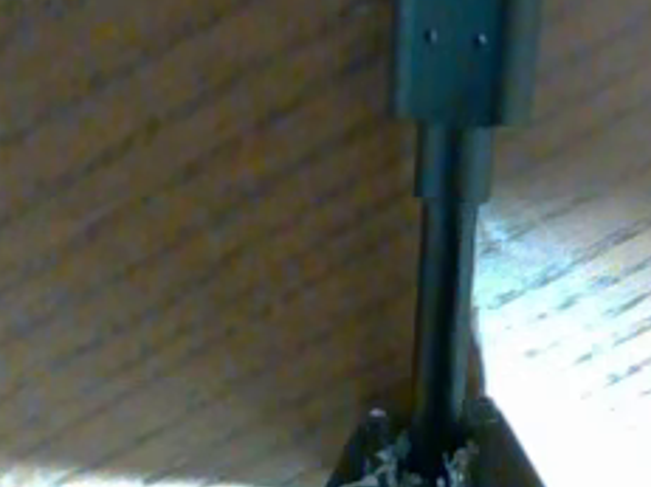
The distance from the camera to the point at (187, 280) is 9 cm.
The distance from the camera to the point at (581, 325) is 10 cm.
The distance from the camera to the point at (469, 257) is 9 cm.
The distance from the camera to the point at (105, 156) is 9 cm.
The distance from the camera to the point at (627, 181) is 9 cm.
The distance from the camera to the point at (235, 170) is 9 cm.
